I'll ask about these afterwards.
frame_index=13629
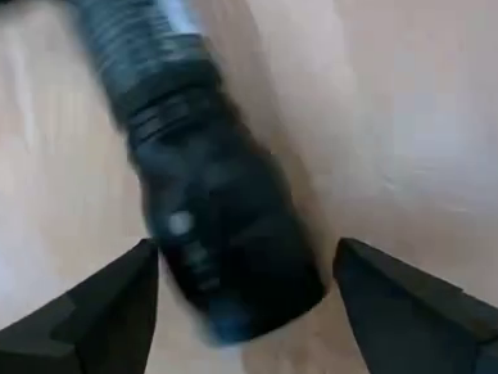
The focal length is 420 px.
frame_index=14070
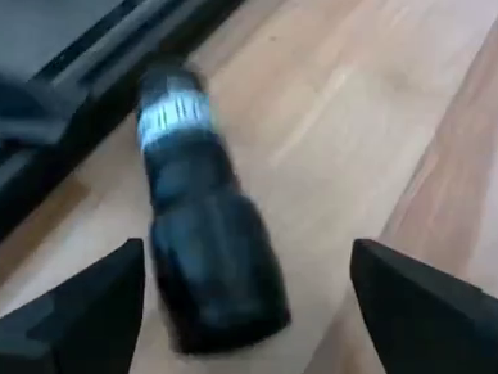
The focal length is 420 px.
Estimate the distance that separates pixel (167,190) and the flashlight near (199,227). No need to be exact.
18 mm
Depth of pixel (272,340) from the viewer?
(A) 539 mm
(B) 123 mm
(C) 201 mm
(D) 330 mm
B
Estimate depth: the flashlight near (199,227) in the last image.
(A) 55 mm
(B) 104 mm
B
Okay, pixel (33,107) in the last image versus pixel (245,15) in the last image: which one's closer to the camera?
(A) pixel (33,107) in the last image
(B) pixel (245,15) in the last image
A
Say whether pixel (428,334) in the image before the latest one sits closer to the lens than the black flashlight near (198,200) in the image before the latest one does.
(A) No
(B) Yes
B
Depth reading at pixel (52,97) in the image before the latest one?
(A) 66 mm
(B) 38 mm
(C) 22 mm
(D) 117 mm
D
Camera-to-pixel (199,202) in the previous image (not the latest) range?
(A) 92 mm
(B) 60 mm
A
